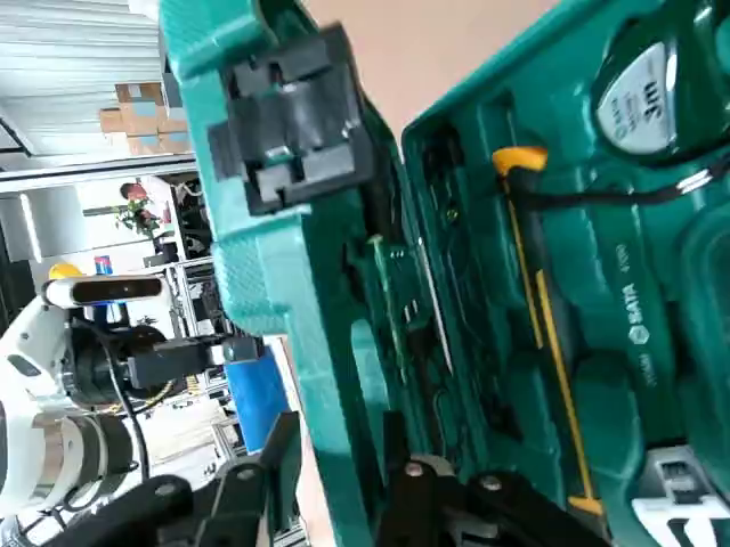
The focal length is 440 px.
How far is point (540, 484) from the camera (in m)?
0.30
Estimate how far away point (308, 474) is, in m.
1.13
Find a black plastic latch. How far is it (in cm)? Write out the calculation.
Location: (294, 137)
Opposite edges: (211, 149), (363, 99)
Span in pixels = sqrt((363 - 211)^2 + (149 - 99)^2) = 160 px
Physical span ≈ 4.5 cm
Distance = focal length * physical span / span in pixels = 440 * 4.5 / 160 = 12.4 cm
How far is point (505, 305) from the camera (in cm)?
30.7
